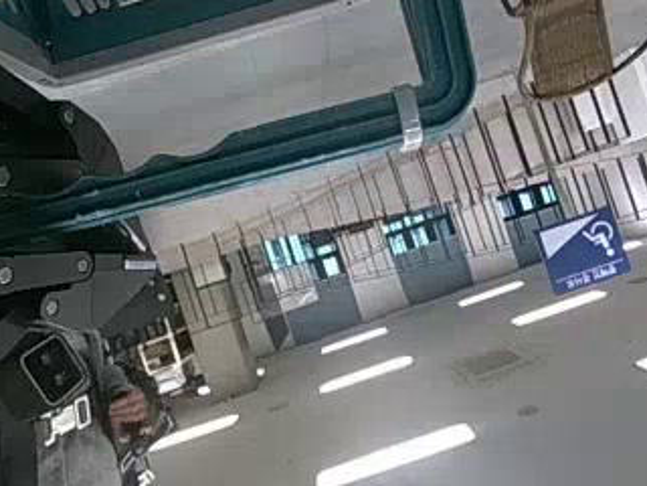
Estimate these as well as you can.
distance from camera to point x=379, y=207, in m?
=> 5.07 m.
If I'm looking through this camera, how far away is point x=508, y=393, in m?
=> 3.83 m.
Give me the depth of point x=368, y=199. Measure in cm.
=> 506 cm.
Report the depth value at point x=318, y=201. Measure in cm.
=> 504 cm.
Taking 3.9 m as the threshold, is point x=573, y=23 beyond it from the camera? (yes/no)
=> No.
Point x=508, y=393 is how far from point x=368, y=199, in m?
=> 2.48 m.
